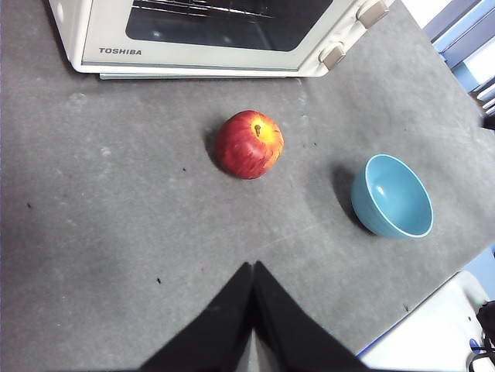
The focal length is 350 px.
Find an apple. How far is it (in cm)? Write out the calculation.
Location: (249, 144)
Opposite edges: (223, 169), (272, 120)
Span in pixels = √((272 − 223)² + (169 − 120)²) = 69 px
Actual span ≈ 7.8 cm
Distance from the camera = focal length × actual span / span in pixels = 350 × 7.8 / 69 = 39.6 cm
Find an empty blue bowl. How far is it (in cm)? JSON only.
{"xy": [392, 196], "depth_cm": 52.4}
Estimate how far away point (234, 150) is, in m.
0.375
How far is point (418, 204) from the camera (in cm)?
49.7
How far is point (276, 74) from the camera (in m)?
0.495
